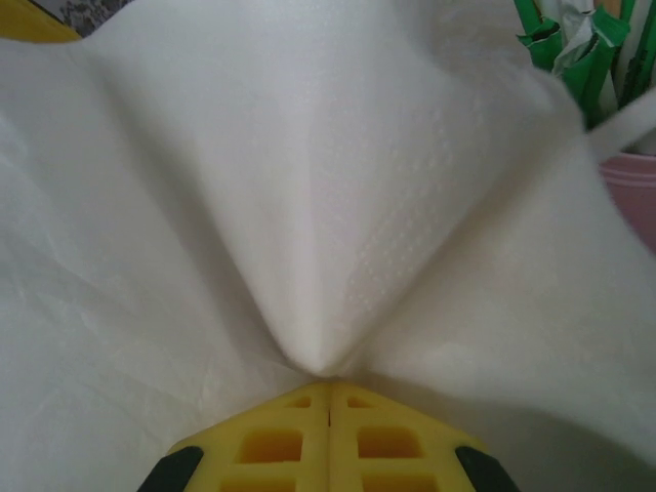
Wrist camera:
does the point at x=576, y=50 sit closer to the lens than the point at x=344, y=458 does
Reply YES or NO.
NO
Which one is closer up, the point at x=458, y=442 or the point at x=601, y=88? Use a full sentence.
Of the point at x=458, y=442 and the point at x=601, y=88, nearest the camera position is the point at x=458, y=442.
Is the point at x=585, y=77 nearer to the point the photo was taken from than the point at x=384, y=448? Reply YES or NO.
NO
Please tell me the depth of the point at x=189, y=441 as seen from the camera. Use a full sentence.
The point at x=189, y=441 is at a depth of 6.6 cm.
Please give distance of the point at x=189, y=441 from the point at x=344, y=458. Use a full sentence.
Measured point to point, the point at x=189, y=441 and the point at x=344, y=458 are 2.6 cm apart.
